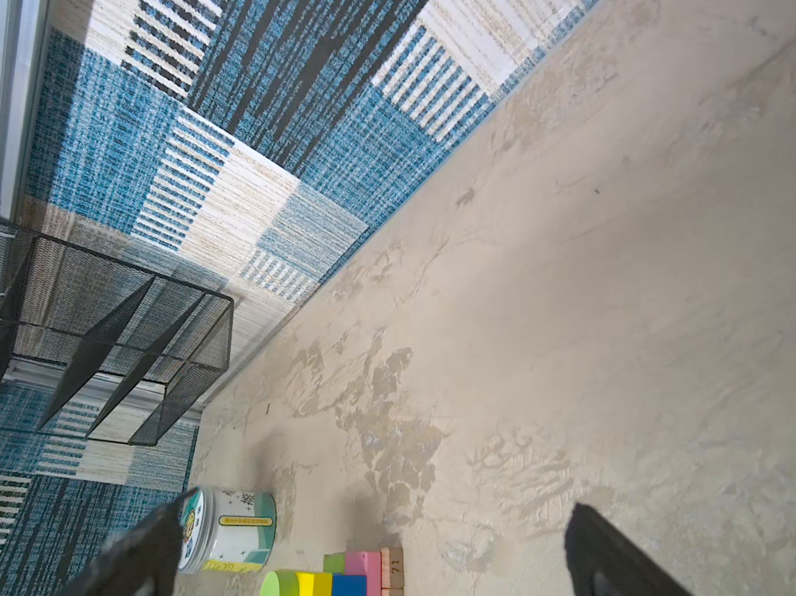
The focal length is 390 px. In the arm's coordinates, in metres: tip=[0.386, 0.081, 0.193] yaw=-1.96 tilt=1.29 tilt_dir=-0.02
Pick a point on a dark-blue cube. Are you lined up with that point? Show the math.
Dark-blue cube: pixel (347, 591)
Where the gripper would land, going straight down: (664, 571)
Error right in the image ≈ -0.186 m
Error up in the image ≈ -0.001 m
Image right, in the arm's axes = (cos(yaw), sin(yaw)) = (cos(-1.96), sin(-1.96)) = (-0.379, -0.925)
Image up, in the arm's axes = (-sin(yaw), cos(yaw)) = (0.925, -0.379)
Move = error right × image right + error up × image up = -0.186 × (-0.379, -0.925) + (-0.001) × (0.925, -0.379) = (0.070, 0.172) m
Goal = tip + move = (0.386, 0.081) + (0.070, 0.172) = (0.456, 0.253) m
Distance to move = √(0.070² + 0.172²) = 0.186 m
Lined up (within 0.02 m)? 0.186 ≥ 0.02, so no
